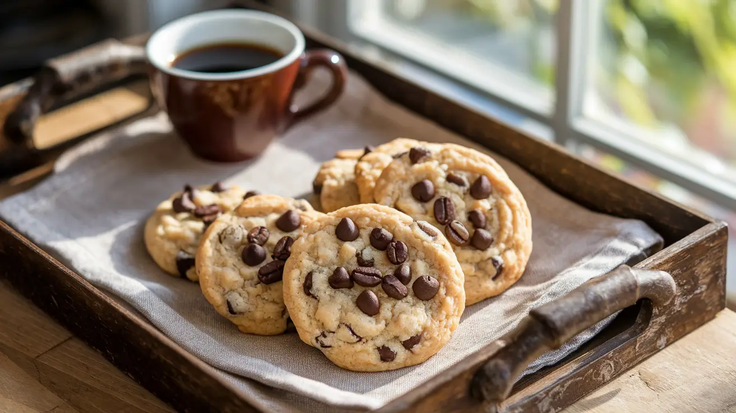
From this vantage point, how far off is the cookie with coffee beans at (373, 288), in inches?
23.8in

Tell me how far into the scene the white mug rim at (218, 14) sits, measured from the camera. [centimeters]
76.4cm

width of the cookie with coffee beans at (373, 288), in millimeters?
81mm

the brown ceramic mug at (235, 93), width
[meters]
0.081m

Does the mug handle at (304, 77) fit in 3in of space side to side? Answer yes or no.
yes

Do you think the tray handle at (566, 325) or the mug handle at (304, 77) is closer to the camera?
the tray handle

